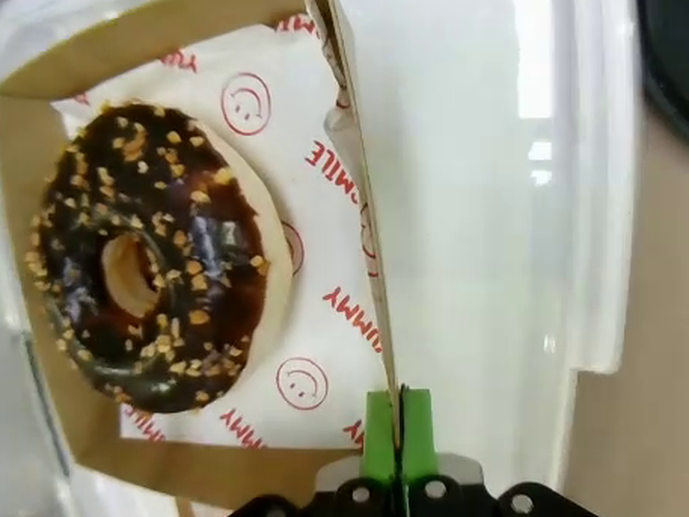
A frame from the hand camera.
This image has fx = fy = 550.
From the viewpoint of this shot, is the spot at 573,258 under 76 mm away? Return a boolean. False
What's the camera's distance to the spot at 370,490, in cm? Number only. 10.1
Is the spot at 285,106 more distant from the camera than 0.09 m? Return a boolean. True
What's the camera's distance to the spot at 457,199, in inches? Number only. 8.2
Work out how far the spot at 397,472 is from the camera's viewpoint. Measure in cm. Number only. 11.1
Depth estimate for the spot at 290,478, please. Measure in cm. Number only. 17.2
